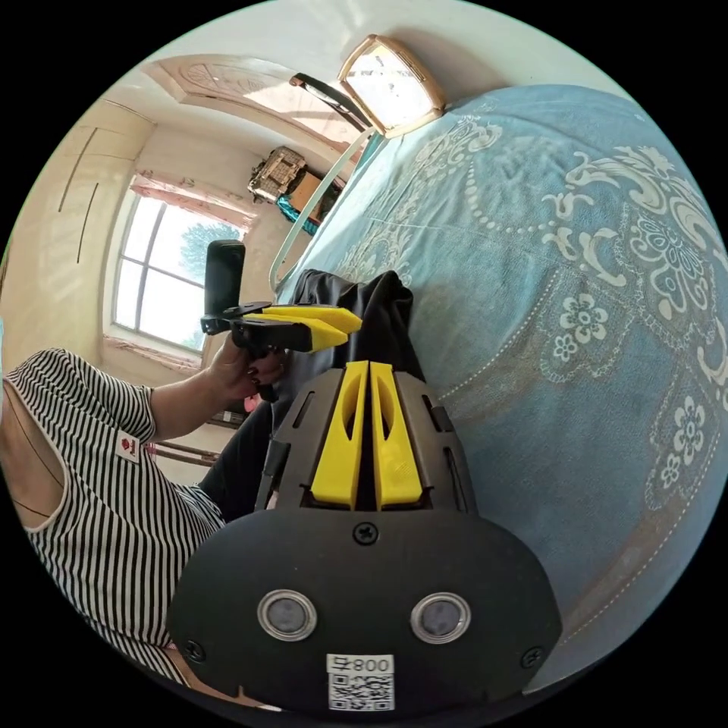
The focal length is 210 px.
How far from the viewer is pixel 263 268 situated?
9.323 feet

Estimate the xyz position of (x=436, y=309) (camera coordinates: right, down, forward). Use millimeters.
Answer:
(82, -66, 227)

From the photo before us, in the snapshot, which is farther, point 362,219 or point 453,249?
point 362,219

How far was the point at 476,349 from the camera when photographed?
17.7 cm

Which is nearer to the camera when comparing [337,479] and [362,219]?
[337,479]

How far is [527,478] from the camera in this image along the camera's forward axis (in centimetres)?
11.1

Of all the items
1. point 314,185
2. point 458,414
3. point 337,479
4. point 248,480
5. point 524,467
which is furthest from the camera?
point 314,185

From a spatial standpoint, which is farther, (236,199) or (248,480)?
(236,199)

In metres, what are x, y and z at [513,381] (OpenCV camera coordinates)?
(0.117, 0.010, 0.142)

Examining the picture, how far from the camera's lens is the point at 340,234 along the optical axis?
1.882ft

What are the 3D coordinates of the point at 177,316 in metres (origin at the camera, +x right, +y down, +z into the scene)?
(-3.263, -0.911, 2.800)

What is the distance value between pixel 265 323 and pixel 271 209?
129.45 inches

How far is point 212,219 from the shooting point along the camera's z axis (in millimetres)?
2117

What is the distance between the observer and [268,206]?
226.9 centimetres

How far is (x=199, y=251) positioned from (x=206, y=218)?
51.7 centimetres

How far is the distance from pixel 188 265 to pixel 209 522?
3.727 metres

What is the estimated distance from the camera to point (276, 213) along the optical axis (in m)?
2.387

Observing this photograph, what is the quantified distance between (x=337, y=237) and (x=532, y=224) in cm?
57.9

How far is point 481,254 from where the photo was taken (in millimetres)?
192

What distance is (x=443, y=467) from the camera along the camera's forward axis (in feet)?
0.215

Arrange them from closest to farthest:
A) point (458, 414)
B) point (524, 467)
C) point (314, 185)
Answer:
1. point (524, 467)
2. point (458, 414)
3. point (314, 185)

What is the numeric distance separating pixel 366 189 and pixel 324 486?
792 millimetres

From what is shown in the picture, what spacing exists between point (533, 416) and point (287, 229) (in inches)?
135.49
